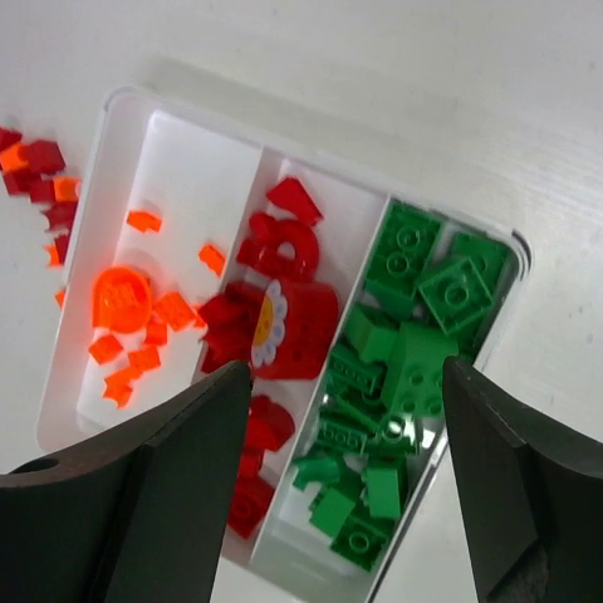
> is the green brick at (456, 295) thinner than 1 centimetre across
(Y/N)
N.
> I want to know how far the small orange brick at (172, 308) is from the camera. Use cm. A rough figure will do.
Around 34 centimetres.
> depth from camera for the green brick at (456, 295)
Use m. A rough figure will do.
Around 0.27 metres.
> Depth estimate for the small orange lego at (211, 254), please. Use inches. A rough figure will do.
Around 13 inches.
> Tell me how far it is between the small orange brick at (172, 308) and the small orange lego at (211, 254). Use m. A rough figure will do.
Around 0.05 metres.
